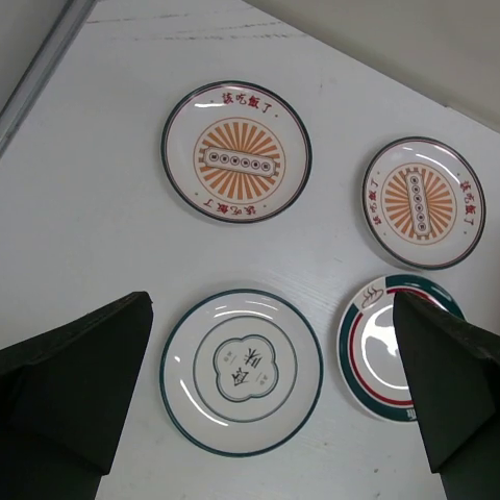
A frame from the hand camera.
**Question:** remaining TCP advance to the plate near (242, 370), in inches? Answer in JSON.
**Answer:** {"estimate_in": 4.2}

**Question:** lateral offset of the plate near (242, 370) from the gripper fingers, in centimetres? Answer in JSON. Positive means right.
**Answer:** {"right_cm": -4.2}

